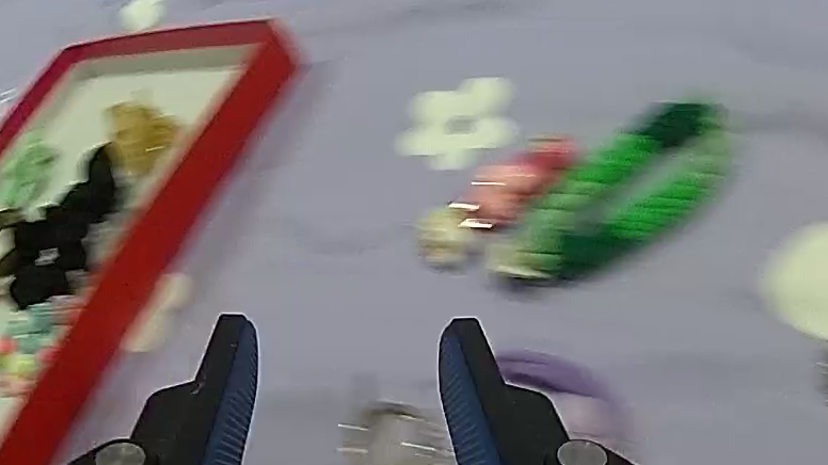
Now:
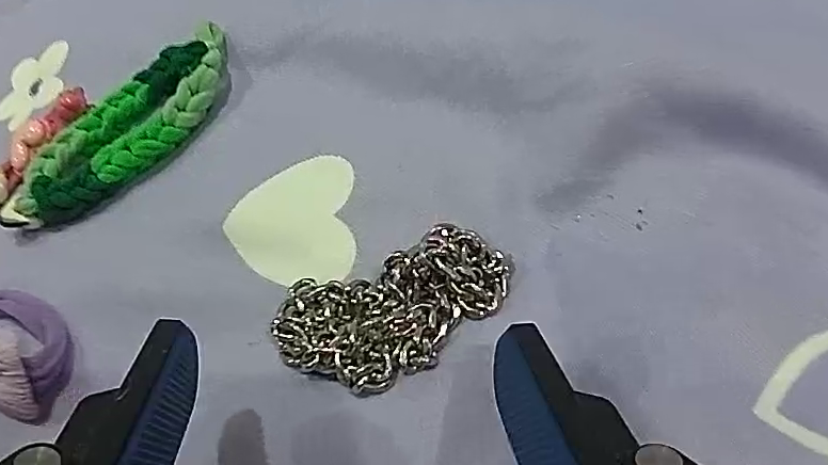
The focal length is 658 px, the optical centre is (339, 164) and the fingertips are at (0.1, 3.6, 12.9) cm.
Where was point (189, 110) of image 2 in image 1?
[704, 171]
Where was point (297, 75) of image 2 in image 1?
[789, 144]
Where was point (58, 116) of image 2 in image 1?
[545, 164]
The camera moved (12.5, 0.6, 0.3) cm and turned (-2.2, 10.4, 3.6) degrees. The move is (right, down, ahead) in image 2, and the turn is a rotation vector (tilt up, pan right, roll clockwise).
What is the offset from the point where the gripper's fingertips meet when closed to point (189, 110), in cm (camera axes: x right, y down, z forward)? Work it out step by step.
In image 1: (704, 171)
Lens distortion: too large to triangulate
Depth by eye ≈ 19.8 cm
Right of the camera = (x - centre x) * depth / focal length = (189 - 339) * 19.8 / 658 = -4.5 cm
Down from the camera = (y - centre y) * depth / focal length = (110 - 164) * 19.8 / 658 = -1.6 cm
From the fingertips = (right, down, depth) - fingertips = (-4.5, -1.6, 19.8) - (0.1, 3.6, 12.9) = (-4.6, -5.2, 6.9) cm
Between the fingers? no
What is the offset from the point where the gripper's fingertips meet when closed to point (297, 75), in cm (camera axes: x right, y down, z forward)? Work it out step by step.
In image 1: (789, 144)
Lens distortion: too large to triangulate
Depth by eye ≈ 19.9 cm
Right of the camera = (x - centre x) * depth / focal length = (297 - 339) * 19.9 / 658 = -1.3 cm
Down from the camera = (y - centre y) * depth / focal length = (75 - 164) * 19.9 / 658 = -2.7 cm
From the fingertips = (right, down, depth) - fingertips = (-1.3, -2.7, 19.9) - (0.1, 3.6, 12.9) = (-1.4, -6.3, 7.0) cm
Between the fingers? no
